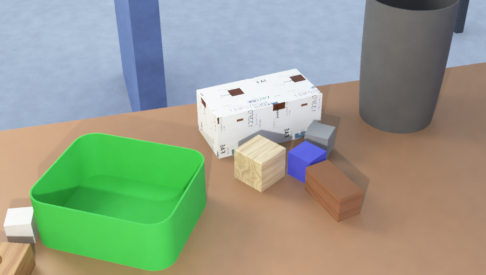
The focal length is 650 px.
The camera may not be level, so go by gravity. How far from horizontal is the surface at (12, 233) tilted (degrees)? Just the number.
90
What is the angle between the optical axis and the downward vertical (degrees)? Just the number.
56
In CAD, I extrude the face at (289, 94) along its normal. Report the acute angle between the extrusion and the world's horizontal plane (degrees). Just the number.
90
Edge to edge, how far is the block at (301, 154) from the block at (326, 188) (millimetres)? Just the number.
5
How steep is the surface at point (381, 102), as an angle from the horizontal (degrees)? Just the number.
86
